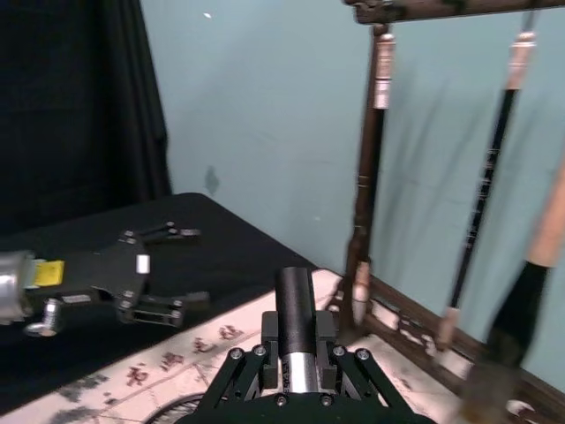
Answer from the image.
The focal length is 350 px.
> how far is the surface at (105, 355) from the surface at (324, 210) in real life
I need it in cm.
33
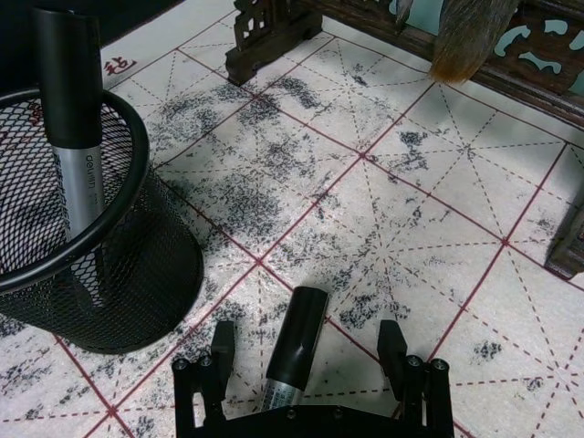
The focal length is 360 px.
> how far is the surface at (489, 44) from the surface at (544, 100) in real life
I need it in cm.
5
